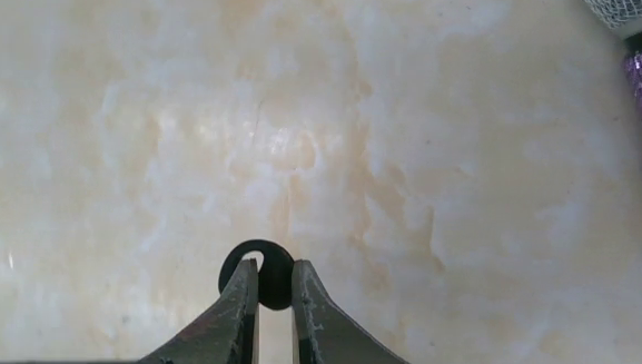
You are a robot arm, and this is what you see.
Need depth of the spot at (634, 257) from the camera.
19.7 centimetres

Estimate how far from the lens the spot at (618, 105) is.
19.6 centimetres

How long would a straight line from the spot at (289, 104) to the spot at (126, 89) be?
7.4 centimetres

